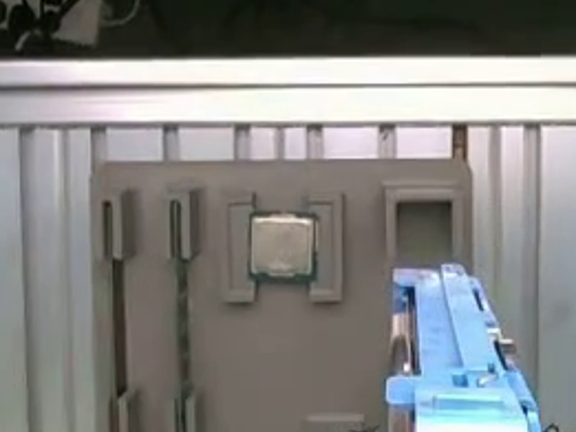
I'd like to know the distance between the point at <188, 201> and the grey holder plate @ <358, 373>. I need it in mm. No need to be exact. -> 132 millimeters
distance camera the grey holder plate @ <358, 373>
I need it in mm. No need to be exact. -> 487 millimeters
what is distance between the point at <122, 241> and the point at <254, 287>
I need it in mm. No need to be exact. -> 73 millimeters
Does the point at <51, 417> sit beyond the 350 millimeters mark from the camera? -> yes
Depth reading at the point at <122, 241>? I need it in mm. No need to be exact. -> 472 millimeters
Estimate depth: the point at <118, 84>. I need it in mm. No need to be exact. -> 491 millimeters
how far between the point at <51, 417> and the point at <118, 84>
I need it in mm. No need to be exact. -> 191 millimeters
